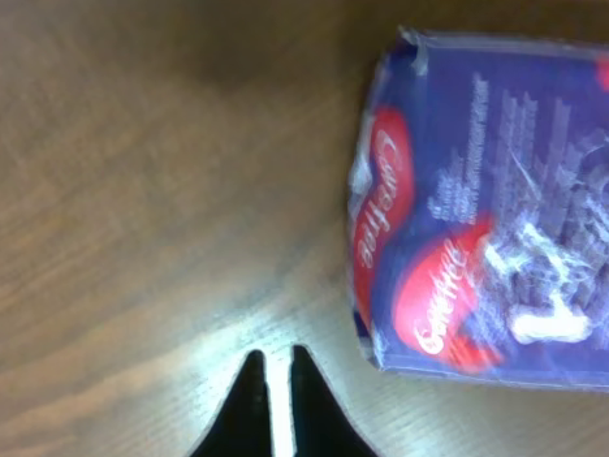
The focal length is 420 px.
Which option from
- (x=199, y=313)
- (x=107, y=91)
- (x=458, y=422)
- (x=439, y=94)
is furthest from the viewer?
(x=458, y=422)

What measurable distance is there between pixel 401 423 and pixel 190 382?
0.114m

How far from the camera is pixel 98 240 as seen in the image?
199 mm

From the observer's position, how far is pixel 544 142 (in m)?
0.139

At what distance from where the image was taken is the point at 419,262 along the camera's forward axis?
0.146 m

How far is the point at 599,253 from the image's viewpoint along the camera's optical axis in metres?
0.145

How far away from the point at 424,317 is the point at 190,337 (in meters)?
0.120

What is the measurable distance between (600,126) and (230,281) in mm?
157

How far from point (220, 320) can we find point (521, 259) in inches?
5.37

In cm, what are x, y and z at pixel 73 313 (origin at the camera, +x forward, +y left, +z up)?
(20.4, 11.7, -4.3)

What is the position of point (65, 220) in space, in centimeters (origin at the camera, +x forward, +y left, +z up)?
(19.6, 11.6, 0.4)

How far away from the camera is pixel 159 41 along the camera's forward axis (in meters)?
0.186

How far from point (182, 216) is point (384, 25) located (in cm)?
12.8

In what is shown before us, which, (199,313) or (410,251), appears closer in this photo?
(410,251)

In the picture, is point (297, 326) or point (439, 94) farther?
point (297, 326)

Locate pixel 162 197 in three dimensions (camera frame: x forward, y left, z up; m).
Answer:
(0.198, 0.069, 0.015)

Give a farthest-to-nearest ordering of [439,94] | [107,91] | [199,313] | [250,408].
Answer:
1. [199,313]
2. [107,91]
3. [439,94]
4. [250,408]

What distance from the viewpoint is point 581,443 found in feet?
0.785

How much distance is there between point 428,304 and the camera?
147 millimetres

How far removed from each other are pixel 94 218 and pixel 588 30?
246 mm

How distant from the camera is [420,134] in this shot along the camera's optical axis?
0.141 m

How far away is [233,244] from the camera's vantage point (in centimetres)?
20.5

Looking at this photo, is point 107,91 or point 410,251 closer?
point 410,251
